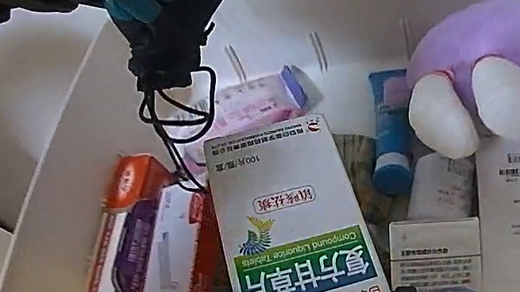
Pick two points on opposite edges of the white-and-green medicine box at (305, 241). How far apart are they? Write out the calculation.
True size: about 3.6 cm
Edge pixels: (227, 265), (365, 224)
Size in the image = sqrt((365 - 227)^2 + (265 - 224)^2) = 144 px
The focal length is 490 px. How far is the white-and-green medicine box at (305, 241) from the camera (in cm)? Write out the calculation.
Depth = focal length * true size / size in the image = 490 * 3.6 / 144 = 12.2 cm
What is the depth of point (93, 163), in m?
0.27
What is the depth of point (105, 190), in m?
0.27
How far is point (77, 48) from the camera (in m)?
0.35
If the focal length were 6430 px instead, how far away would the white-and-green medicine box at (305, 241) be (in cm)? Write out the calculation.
Depth = focal length * true size / size in the image = 6430 * 3.6 / 144 = 160.8 cm
